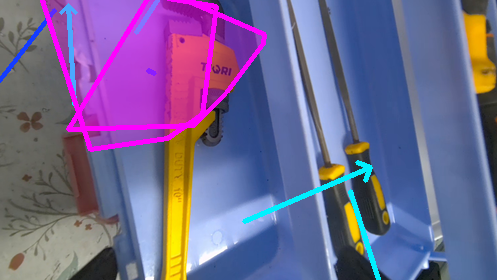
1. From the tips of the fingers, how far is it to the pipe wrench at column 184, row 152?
3.6 inches
